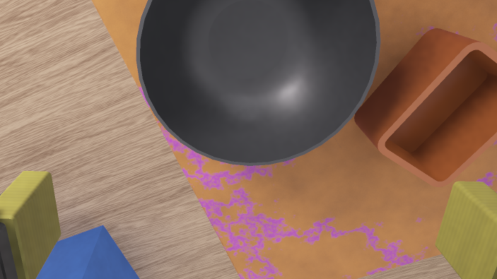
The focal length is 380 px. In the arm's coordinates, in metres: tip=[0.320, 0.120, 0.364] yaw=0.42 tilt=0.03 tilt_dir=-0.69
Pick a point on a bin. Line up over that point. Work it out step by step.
Bin: at (444, 114)
Where the gripper would land: (221, 30)
Offset right in the image: about 0.231 m
Offset up in the image: about -0.083 m
Image right, in the arm's axes = (cos(yaw), sin(yaw)) = (cos(0.42), sin(0.42)) = (0.913, 0.408)
Image up, in the arm's axes = (-sin(yaw), cos(yaw)) = (-0.408, 0.913)
Move = offset right * image right + offset up * image up = 0.231 * (0.913, 0.408) + (-0.083) * (-0.408, 0.913) = (0.245, 0.018) m
New position = tip + move = (0.320, 0.120) + (0.245, 0.018) = (0.565, 0.138) m
Distance to move = sqrt(0.245^2 + 0.018^2) = 0.246 m
Lined up to begin with (within 0.02 m)? 0.246 >= 0.02, so no
